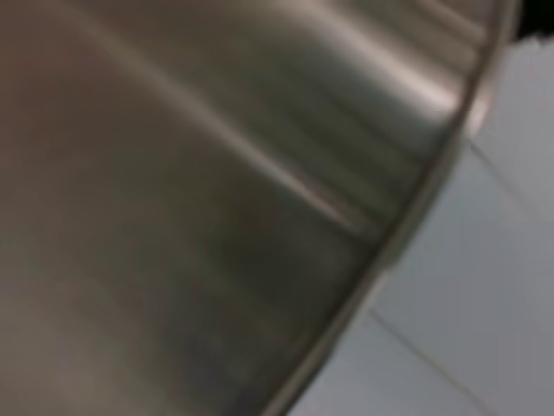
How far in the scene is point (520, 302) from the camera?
690 millimetres

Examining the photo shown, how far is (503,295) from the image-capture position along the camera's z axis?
26.77 inches

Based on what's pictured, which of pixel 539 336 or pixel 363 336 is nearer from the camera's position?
pixel 363 336

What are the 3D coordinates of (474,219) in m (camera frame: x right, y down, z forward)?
(0.265, 0.014, 0.729)

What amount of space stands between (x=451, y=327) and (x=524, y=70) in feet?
1.173

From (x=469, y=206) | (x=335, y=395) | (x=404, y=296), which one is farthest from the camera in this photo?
(x=469, y=206)

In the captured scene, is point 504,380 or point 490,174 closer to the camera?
point 504,380

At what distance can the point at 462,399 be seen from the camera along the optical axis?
582mm

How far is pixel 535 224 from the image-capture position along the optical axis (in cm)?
77.8

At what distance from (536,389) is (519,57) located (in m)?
0.423

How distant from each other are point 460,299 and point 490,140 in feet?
0.919

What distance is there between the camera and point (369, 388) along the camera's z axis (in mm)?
527

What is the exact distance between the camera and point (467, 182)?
756 mm

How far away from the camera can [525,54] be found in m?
0.692

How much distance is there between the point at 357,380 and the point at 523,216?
15.96 inches

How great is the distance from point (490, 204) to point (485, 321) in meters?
0.197

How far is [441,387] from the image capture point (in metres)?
0.574

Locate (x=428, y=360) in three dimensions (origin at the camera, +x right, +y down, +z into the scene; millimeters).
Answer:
(160, 166, 581)

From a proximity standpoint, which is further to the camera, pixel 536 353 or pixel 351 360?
pixel 536 353

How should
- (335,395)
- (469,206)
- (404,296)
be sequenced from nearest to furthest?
(335,395) < (404,296) < (469,206)

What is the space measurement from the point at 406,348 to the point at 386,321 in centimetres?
3.6

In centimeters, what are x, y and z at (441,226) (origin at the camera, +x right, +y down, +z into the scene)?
(20.8, 2.3, 68.8)

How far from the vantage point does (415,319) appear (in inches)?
23.53
